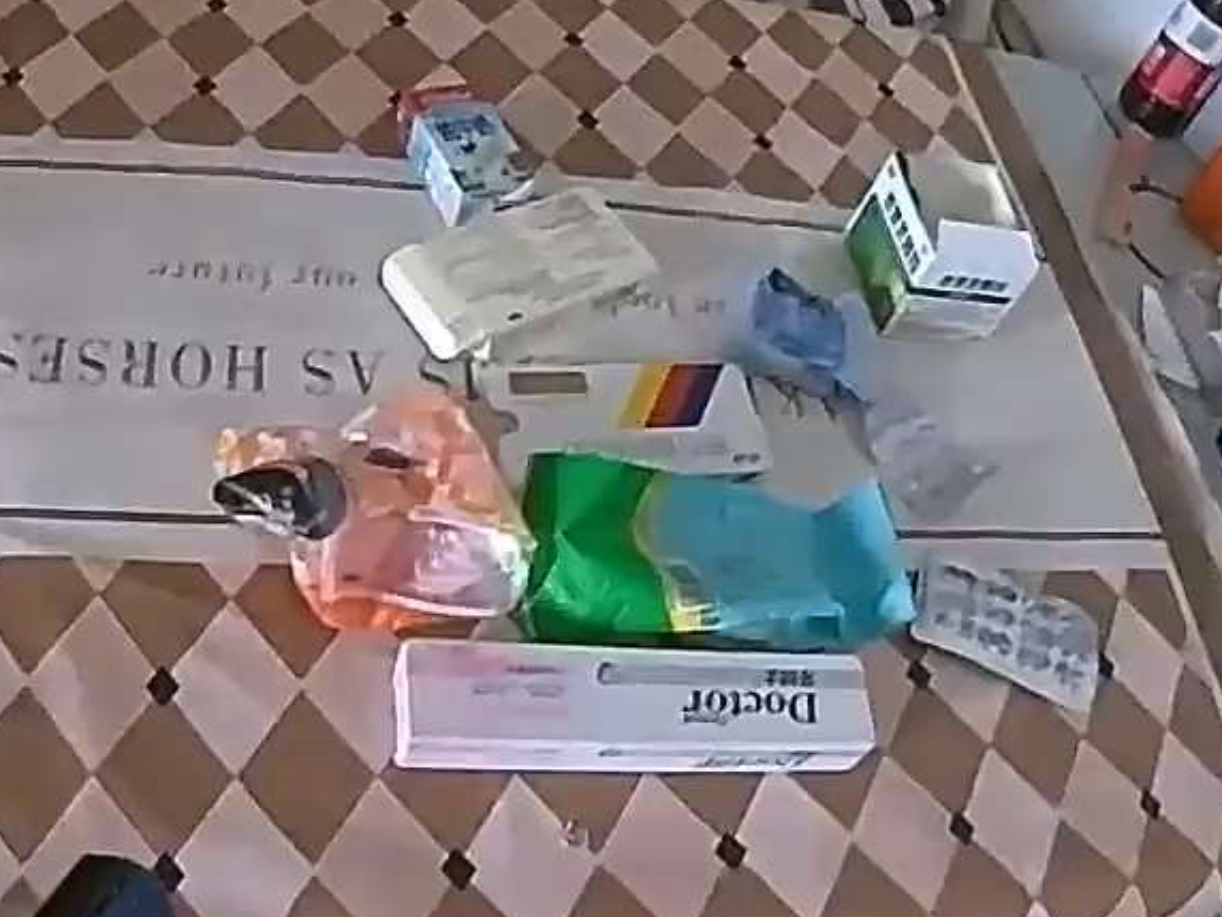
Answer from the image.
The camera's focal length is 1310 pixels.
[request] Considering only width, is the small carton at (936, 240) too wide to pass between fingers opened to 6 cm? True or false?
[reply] true
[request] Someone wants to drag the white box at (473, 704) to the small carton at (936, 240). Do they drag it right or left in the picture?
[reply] right
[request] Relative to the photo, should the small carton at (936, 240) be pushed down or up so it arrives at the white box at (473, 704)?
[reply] down
